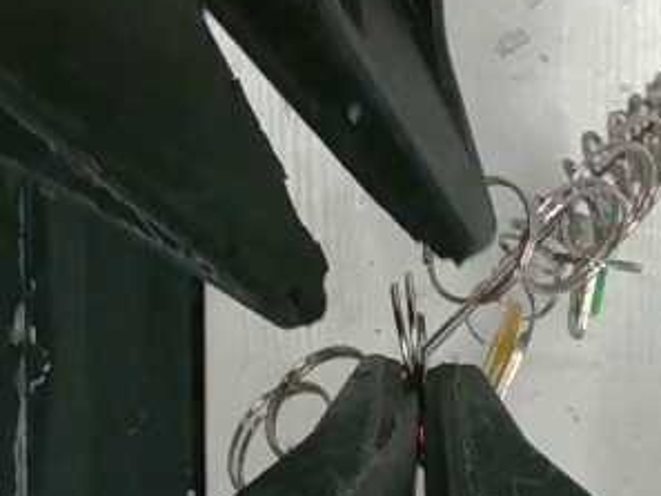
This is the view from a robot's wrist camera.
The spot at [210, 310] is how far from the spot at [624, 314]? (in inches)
5.7 inches
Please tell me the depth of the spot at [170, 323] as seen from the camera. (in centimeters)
35.2 centimeters
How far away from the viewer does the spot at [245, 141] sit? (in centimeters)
12.7 centimeters
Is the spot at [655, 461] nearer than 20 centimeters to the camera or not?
No
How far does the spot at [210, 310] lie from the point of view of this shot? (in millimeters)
350 millimeters
